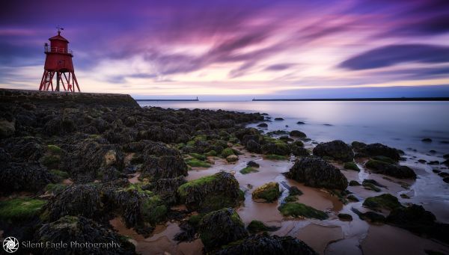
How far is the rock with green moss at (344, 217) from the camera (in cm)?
379.1
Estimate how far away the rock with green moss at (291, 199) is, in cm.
442.6
